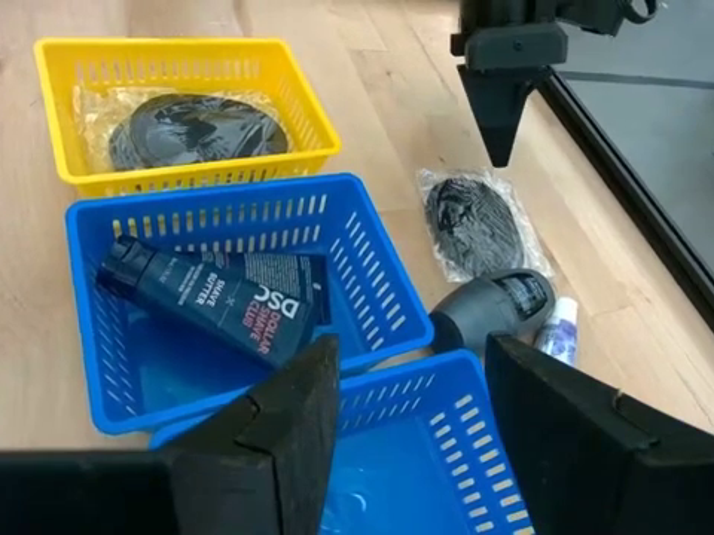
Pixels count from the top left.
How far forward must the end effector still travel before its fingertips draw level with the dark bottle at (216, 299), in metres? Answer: Roughly 0.111 m.
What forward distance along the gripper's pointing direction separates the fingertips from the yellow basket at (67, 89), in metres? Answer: Roughly 0.211 m.
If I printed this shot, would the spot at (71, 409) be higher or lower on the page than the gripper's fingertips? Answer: Lower.
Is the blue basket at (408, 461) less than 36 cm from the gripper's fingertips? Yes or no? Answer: Yes.
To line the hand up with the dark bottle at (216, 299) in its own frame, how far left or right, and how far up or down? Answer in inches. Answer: Left 3.2 in, down 1.4 in.
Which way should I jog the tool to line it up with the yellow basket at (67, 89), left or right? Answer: Left.
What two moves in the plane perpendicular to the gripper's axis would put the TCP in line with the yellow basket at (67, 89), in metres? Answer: Left 0.189 m, up 0.057 m.
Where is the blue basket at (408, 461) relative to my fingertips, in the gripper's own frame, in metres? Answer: Right 0.012 m, down 0.130 m, forward 0.110 m.
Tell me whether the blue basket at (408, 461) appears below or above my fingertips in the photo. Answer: Below.
